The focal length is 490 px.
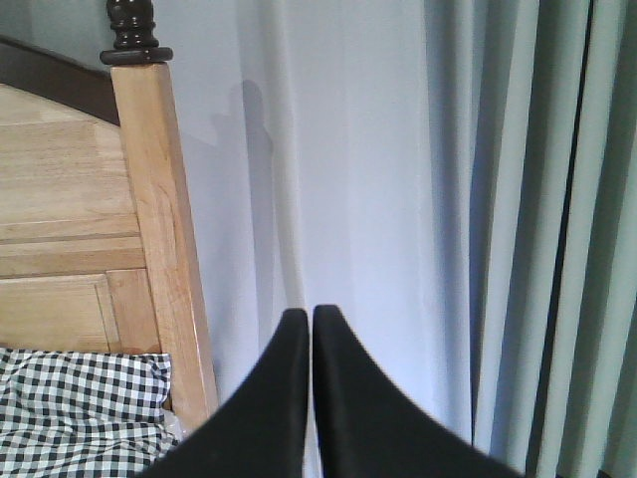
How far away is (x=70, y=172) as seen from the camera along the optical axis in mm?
703

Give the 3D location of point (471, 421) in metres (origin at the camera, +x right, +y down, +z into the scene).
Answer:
(0.340, 0.429, 1.045)

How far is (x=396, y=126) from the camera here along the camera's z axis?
31.21 inches

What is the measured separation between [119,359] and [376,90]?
1.921 feet

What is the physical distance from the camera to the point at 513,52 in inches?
31.95

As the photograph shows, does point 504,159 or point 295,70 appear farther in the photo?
point 504,159

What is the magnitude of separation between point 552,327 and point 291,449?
1.06 meters

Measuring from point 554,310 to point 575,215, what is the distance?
202 mm

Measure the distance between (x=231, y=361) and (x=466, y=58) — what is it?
0.66 m

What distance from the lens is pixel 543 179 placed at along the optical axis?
894 mm

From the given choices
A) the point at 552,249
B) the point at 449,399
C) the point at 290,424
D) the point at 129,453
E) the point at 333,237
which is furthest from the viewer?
the point at 449,399

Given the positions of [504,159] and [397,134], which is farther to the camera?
[504,159]

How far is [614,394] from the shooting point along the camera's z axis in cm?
103.6

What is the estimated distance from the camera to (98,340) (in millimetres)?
785

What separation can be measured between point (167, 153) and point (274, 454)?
663 mm

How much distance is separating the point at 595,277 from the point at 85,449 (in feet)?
3.09

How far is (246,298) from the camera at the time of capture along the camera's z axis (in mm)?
889

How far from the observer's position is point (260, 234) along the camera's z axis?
34.10 inches

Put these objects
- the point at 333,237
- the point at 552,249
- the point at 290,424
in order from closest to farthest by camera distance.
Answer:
the point at 290,424, the point at 333,237, the point at 552,249

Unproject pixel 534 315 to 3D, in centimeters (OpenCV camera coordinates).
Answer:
(43.8, 19.0, 96.7)

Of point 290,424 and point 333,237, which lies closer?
point 290,424

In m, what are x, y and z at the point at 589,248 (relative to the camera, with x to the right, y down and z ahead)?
(0.550, 0.061, 0.978)

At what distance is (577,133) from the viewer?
2.805ft
